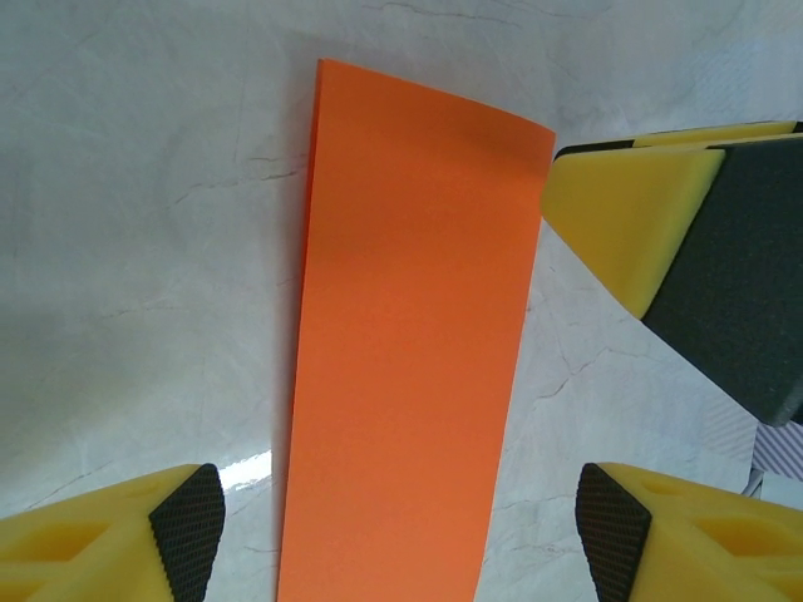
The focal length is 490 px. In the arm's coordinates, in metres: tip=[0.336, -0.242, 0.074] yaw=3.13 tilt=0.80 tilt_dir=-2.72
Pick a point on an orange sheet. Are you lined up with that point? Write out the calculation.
Orange sheet: at (428, 178)
Where the gripper would land if it went straight down: (258, 412)
Error right in the picture ≈ 0.055 m
Error up in the picture ≈ 0.064 m
Picture right, in the arm's axes = (cos(yaw), sin(yaw)) = (cos(3.13), sin(3.13)) = (-1.000, 0.012)
Picture up, in the arm's axes = (-sin(yaw), cos(yaw)) = (-0.012, -1.000)
Move = error right × picture right + error up × picture up = 0.055 × (-1.000, 0.012) + 0.064 × (-0.012, -1.000) = (-0.056, -0.063) m
New position = tip + move = (0.336, -0.242) + (-0.056, -0.063) = (0.280, -0.305) m
Distance to move = √((-0.056)² + (-0.063)²) = 0.084 m
Lined up (within 0.02 m)? 0.084 ≥ 0.02, so no
